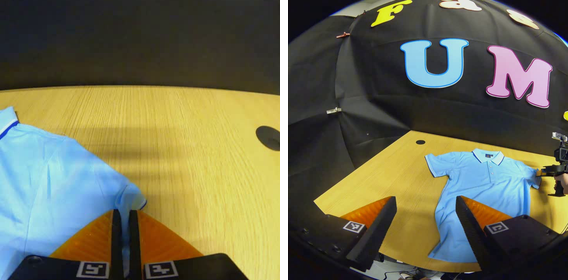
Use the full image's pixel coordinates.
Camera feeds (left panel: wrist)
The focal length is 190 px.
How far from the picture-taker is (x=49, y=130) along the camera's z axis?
237 mm

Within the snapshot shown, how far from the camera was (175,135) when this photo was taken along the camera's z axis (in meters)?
0.24

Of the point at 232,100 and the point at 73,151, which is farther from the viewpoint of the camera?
the point at 232,100

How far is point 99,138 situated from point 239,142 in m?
0.19

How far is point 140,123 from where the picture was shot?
25.5cm

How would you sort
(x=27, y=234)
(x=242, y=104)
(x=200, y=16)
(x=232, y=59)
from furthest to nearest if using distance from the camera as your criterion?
(x=242, y=104) > (x=232, y=59) > (x=200, y=16) > (x=27, y=234)

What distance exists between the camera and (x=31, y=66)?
0.26 metres

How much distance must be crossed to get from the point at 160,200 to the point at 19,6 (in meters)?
0.32

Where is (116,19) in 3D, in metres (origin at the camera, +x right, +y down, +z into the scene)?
(-0.027, -0.177, 0.196)

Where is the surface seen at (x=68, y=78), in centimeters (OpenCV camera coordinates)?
(-12.4, -12.0, 29.4)

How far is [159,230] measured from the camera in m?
0.11

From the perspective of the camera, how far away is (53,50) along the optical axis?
0.23 m

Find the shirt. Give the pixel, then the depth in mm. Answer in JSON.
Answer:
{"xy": [60, 186], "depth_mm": 175}

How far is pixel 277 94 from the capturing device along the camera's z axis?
13.06 inches

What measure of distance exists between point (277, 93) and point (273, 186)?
10.65 inches

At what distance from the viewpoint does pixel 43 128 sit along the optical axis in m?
0.24

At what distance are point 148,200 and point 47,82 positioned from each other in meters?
0.28

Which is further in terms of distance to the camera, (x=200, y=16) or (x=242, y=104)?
(x=242, y=104)
